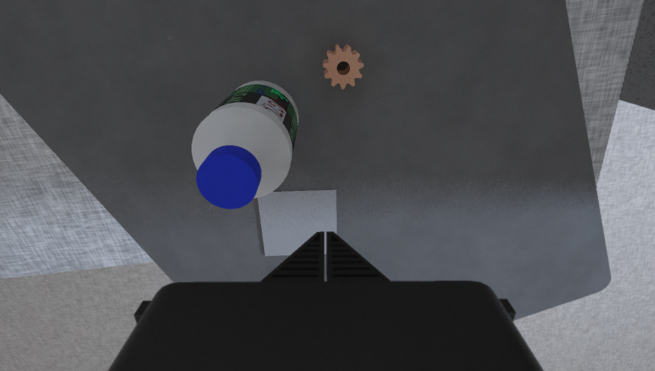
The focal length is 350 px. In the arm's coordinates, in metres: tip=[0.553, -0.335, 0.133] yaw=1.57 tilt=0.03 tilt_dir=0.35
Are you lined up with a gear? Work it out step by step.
Gear: at (348, 71)
Spot straight below the gripper: (322, 122)
Offset right in the image ≈ 0.018 m
Offset up in the image ≈ 0.042 m
Image right, in the arm's axes = (cos(yaw), sin(yaw)) = (cos(1.57), sin(1.57)) = (0.001, 1.000)
Image up, in the arm's axes = (-sin(yaw), cos(yaw)) = (-1.000, 0.001)
Move = offset right * image right + offset up * image up = 0.018 * (0.001, 1.000) + 0.042 * (-1.000, 0.001) = (-0.042, 0.018) m
New position = tip + move = (0.553, -0.335) + (-0.042, 0.018) = (0.511, -0.317) m
Length of the move = sqrt((-0.042)^2 + 0.018^2) = 0.046 m
Lined up (within 0.02 m)? 0.046 >= 0.02, so no
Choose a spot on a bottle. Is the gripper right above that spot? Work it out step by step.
Bottle: at (246, 145)
Spot straight below the gripper: (322, 122)
Offset right in the image ≈ -0.041 m
Offset up in the image ≈ 0.018 m, ignoring height (the point only appears below the landing spot because of the viewpoint)
Image right, in the arm's axes = (cos(yaw), sin(yaw)) = (cos(1.57), sin(1.57)) = (0.001, 1.000)
Image up, in the arm's axes = (-sin(yaw), cos(yaw)) = (-1.000, 0.001)
Move = offset right * image right + offset up * image up = -0.041 * (0.001, 1.000) + 0.018 * (-1.000, 0.001) = (-0.018, -0.041) m
New position = tip + move = (0.553, -0.335) + (-0.018, -0.041) = (0.535, -0.376) m
Length of the move = sqrt((-0.018)^2 + (-0.041)^2) = 0.045 m
Lined up (within 0.02 m)? 0.045 >= 0.02, so no
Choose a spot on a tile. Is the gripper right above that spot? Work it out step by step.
Tile: at (296, 218)
Spot straight below the gripper: (322, 122)
Offset right in the image ≈ -0.025 m
Offset up in the image ≈ -0.089 m
Image right, in the arm's axes = (cos(yaw), sin(yaw)) = (cos(1.57), sin(1.57)) = (0.001, 1.000)
Image up, in the arm's axes = (-sin(yaw), cos(yaw)) = (-1.000, 0.001)
Move = offset right * image right + offset up * image up = -0.025 * (0.001, 1.000) + (-0.089) * (-1.000, 0.001) = (0.089, -0.025) m
New position = tip + move = (0.553, -0.335) + (0.089, -0.025) = (0.642, -0.360) m
Length of the move = sqrt(0.089^2 + (-0.025)^2) = 0.092 m
Lined up (within 0.02 m)? 0.092 >= 0.02, so no
